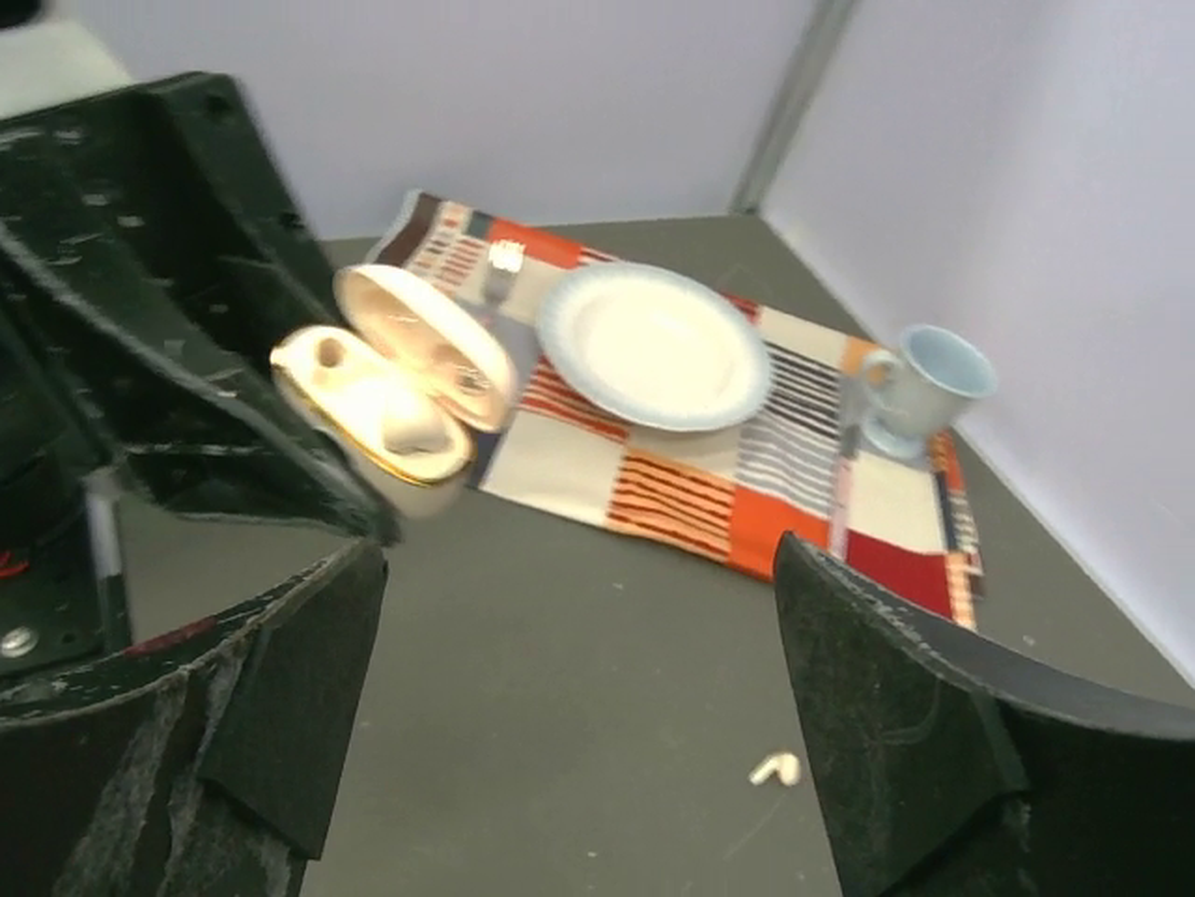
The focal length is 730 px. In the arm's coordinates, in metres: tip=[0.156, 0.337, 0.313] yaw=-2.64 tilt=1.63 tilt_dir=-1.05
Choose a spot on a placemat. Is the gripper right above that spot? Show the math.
Placemat: pixel (719, 496)
Spot straight below the gripper: (427, 895)
Offset right in the image ≈ 0.181 m
Offset up in the image ≈ 0.282 m
Image right, in the arm's axes = (cos(yaw), sin(yaw)) = (cos(-2.64), sin(-2.64)) = (-0.877, -0.481)
Image up, in the arm's axes = (-sin(yaw), cos(yaw)) = (0.481, -0.877)
Move = offset right * image right + offset up * image up = 0.181 * (-0.877, -0.481) + 0.282 * (0.481, -0.877) = (-0.023, -0.334) m
Goal = tip + move = (0.156, 0.337) + (-0.023, -0.334) = (0.133, 0.003) m
Distance to move = sqrt((-0.023)^2 + (-0.334)^2) = 0.335 m
Lined up (within 0.02 m)? 0.335 >= 0.02, so no
